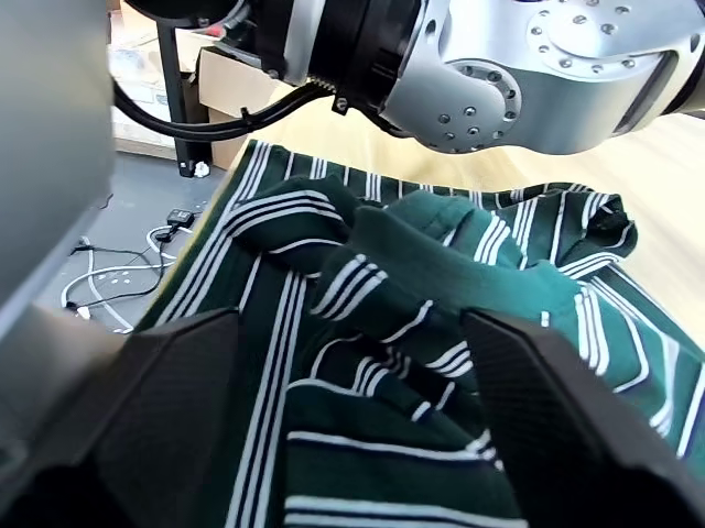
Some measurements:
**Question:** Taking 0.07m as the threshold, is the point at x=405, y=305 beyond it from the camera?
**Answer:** Yes.

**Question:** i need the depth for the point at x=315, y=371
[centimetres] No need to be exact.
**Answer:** Approx. 12cm.

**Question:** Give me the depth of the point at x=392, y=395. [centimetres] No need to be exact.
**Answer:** Approx. 11cm.

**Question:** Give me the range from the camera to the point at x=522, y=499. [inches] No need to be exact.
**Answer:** Approx. 3in.

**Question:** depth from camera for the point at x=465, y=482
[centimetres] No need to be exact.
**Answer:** Approx. 10cm.

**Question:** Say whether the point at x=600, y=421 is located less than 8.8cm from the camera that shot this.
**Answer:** Yes.

